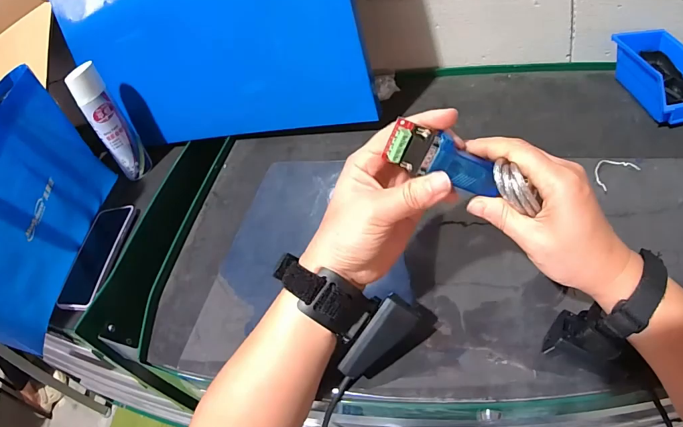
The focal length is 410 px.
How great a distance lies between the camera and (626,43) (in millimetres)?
437

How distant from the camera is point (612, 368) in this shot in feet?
0.778

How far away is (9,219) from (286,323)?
0.389 metres

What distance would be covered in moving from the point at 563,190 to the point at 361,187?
0.430 feet

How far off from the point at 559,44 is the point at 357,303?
18.94 inches

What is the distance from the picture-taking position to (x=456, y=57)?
0.563m

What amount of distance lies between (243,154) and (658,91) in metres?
0.557

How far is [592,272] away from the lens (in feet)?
0.744

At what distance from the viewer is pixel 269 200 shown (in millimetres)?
483

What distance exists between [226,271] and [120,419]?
1.374 m

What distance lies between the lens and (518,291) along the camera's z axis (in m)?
0.326

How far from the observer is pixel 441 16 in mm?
518

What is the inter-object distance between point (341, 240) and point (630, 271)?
0.192 metres

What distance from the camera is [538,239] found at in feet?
0.789

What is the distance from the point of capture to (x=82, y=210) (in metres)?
0.523

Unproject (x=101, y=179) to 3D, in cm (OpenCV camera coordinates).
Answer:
(-38.8, -4.9, 58.3)

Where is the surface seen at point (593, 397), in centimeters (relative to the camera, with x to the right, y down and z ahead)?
(19.2, 14.7, 25.2)

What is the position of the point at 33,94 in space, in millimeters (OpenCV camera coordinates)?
(-446, -160, 452)
